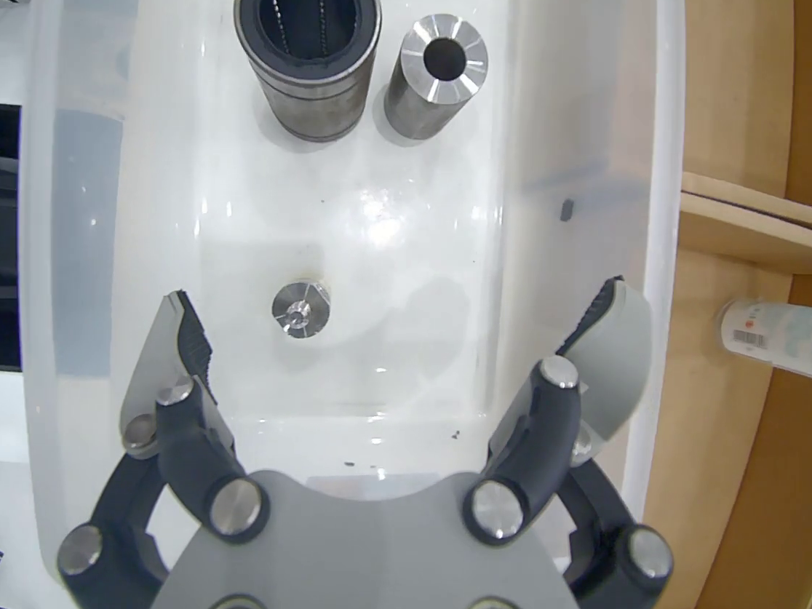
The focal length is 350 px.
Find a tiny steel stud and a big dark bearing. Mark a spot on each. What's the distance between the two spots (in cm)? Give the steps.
Tiny steel stud: at (300, 310), depth ~ 15.4 cm
Big dark bearing: at (306, 65), depth ~ 12.1 cm
Difference in the image plane ~ 9.0 cm
Depth difference = 15.4 - 12.1 = 3.3 cm
Straight-line distance = sqrt(difference in the image plane**2 + depth difference**2) = sqrt(9.0**2 + 3.3**2) = 9.6 cm
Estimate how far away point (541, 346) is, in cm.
17.5
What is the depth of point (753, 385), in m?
0.234
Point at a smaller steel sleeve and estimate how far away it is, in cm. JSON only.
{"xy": [433, 78], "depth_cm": 14.3}
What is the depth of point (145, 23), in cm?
17.4
